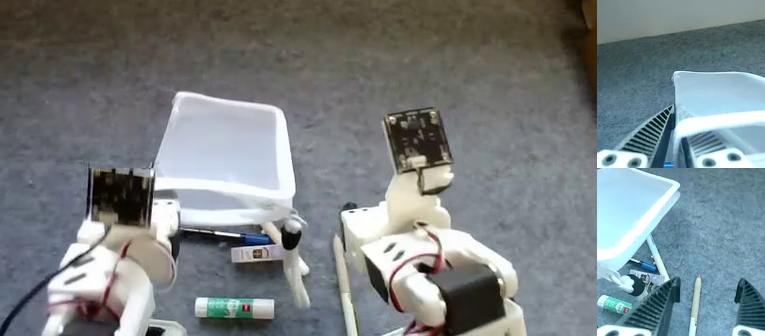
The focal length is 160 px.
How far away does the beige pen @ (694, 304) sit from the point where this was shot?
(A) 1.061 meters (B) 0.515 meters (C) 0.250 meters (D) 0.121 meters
C
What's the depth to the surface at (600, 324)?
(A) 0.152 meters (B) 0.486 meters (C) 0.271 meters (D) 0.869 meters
C
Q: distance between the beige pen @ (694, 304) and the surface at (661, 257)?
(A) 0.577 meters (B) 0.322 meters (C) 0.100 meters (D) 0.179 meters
C
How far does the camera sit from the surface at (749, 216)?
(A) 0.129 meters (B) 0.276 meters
B
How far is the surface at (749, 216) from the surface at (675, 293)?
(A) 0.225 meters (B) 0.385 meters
A
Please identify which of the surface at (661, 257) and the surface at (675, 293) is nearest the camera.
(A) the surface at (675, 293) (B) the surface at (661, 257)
A
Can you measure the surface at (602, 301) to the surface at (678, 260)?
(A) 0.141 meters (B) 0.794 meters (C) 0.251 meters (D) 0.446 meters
A
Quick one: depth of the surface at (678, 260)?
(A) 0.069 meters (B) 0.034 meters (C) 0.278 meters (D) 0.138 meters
C
